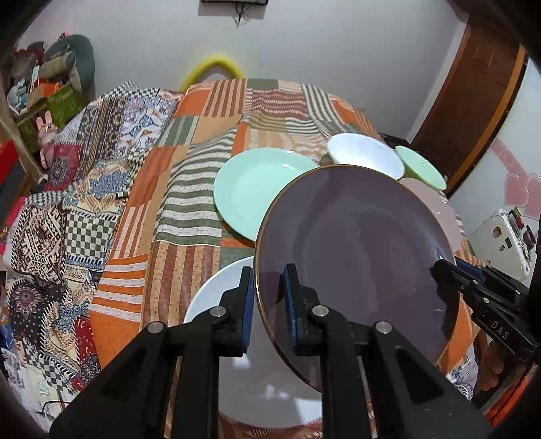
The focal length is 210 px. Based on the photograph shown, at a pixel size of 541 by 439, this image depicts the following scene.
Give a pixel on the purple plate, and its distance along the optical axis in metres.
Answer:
(355, 257), 0.147 metres

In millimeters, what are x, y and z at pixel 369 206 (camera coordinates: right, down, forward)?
(85, -10, 167)

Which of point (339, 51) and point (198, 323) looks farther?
point (339, 51)

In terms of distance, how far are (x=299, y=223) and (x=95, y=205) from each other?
1.630 feet

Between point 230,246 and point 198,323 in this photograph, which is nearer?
point 198,323

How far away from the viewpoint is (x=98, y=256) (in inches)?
13.27

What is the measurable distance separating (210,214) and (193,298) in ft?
0.380

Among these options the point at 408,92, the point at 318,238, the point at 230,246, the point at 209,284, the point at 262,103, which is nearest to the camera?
the point at 318,238

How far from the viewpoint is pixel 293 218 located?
0.465ft

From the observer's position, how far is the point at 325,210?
155mm

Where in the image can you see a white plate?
(216, 290)

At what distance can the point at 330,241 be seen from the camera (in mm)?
148

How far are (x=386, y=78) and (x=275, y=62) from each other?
1012mm

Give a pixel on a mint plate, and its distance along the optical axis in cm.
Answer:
(250, 189), 29.8 cm

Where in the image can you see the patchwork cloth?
(189, 209)

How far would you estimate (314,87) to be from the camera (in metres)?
0.663

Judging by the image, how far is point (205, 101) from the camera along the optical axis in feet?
1.779

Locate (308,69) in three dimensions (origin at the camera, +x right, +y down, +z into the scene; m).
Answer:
(0.271, -1.085, 1.215)

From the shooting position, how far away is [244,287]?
9.5 cm

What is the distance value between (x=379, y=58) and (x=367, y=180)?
178.7 cm

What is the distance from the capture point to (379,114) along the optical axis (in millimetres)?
1654
